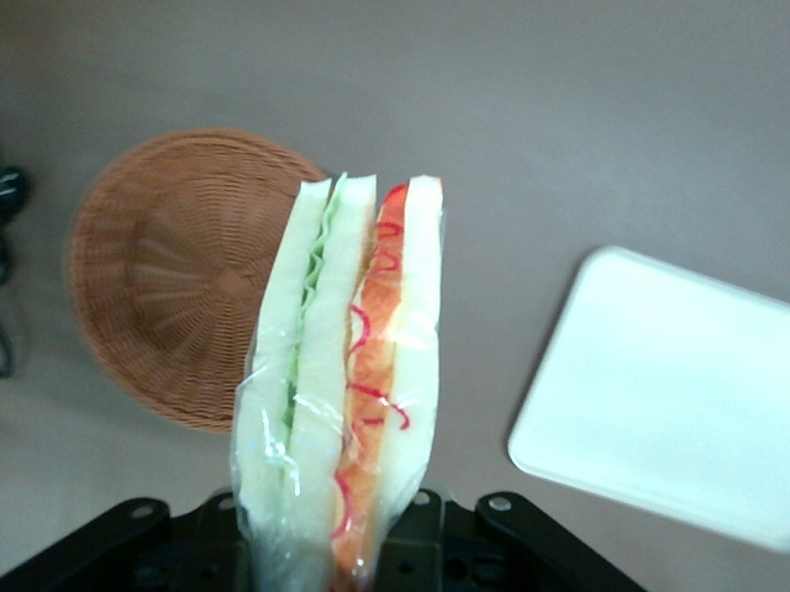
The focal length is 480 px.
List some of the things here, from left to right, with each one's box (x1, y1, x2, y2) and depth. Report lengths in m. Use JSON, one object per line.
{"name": "brown wicker basket", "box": [68, 130, 326, 432], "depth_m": 0.495}
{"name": "white tray", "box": [509, 247, 790, 551], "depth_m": 0.523}

